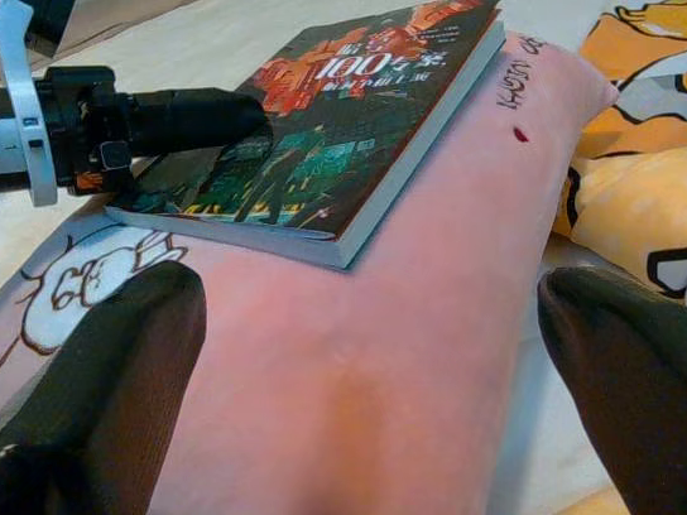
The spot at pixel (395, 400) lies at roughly 170 mm from the camera.
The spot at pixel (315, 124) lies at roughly 242 mm from the camera.
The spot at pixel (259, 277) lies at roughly 187 mm from the camera.
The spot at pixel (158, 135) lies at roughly 247 mm from the camera.
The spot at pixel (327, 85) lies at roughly 270 mm from the camera.
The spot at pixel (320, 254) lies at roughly 181 mm from the camera.
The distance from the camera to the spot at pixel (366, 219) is 190 mm.
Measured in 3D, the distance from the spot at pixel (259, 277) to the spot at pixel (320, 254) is 24 mm.
